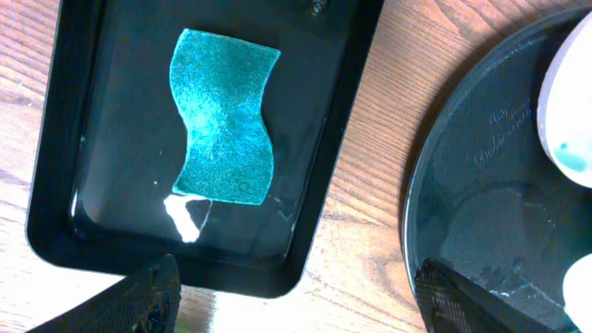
1. Which direction in the picture, right or left, would the green sponge travel if it were pushed directly away from the gripper?
left
2. Coming at the green sponge from the side opposite the gripper: is that from the left or right in the image?
left
